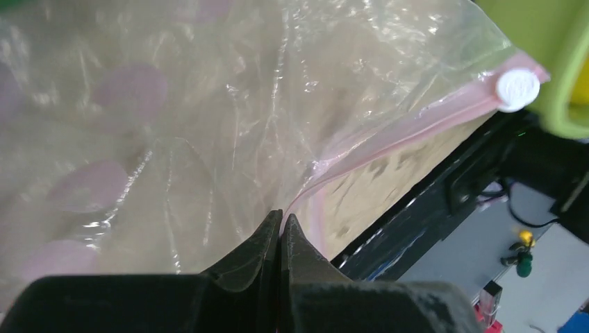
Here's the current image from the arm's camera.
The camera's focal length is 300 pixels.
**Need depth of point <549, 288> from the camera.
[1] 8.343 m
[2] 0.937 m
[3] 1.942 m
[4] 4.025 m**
3

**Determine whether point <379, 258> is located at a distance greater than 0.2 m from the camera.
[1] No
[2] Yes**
2

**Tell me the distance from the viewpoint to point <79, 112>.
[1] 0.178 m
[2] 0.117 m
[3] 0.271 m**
2

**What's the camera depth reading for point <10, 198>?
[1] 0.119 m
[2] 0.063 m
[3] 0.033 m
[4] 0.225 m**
1

